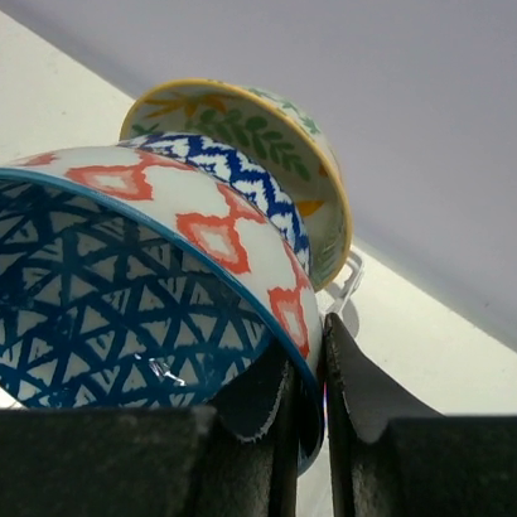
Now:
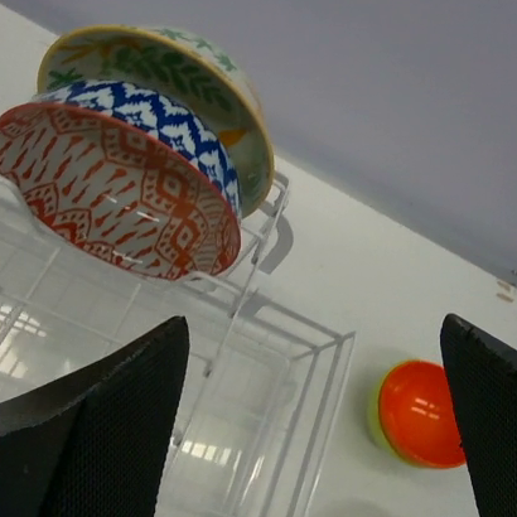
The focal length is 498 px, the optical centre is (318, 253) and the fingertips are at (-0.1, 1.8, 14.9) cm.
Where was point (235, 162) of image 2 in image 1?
[309, 231]
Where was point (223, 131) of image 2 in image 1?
[299, 201]
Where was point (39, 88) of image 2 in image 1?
[121, 138]
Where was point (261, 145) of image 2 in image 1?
[339, 218]
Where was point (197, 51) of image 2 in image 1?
[282, 110]
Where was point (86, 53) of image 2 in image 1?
[171, 109]
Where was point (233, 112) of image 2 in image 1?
[312, 182]
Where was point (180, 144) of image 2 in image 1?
[253, 201]
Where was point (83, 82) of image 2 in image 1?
[162, 132]
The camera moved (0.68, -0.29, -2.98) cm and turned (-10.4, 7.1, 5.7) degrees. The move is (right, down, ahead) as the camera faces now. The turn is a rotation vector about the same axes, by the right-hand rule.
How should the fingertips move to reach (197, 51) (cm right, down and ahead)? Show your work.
Same point in image 1: (282, 110)
Lens distortion: small
Corrected for the turn = (282, 110) rotated by (10.4, -7.1, -5.7) degrees = (194, 10)
Parallax in y = 10 - 51 = -41 px
Pixels from centre = 10 - 253 = -243 px
Depth = (focal length · move down - pixels from centre · move ahead) / parallax = (498 · (-0.29) - (-243) · (-2.98)) / (-41) = (-144.42 - 724.14) / (-41) = -868.56 / (-41) = 21.2 cm
Right of the camera = (x - centre x) · depth / focal length = (197 - 318) · 21.2 / 498 = -5.2 cm
Down from the camera = (y - centre y) · depth / focal length = (51 - 253) · 21.2 / 498 = -8.6 cm
Offset = (right, down, depth) - fingertips = (-5.2, -8.6, 21.2) - (-0.1, 1.8, 14.9) = (-5.1, -10.4, 6.3) cm
Would closing now pinch that exact spot? no
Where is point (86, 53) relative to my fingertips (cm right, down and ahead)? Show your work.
Same point in image 1: (171, 109)
Lens distortion: small
Corrected for the turn = (171, 109) rotated by (10.4, -7.1, -5.7) degrees = (67, 15)
Parallax in y = 15 - 53 = -38 px
Pixels from centre = 15 - 253 = -238 px
Depth = (focal length · move down - pixels from centre · move ahead) / parallax = (498 · (-0.29) - (-238) · (-2.98)) / (-38) = (-144.42 - 709.24) / (-38) = -853.66 / (-38) = 22.5 cm
Right of the camera ≈ -10.6 cm
Down from the camera ≈ -9.1 cm
Offset = (right, down, depth) - fingertips = (-10.6, -9.1, 22.5) - (-0.1, 1.8, 14.9) = (-10.5, -10.9, 7.6) cm
Would closing now pinch that exact spot? no
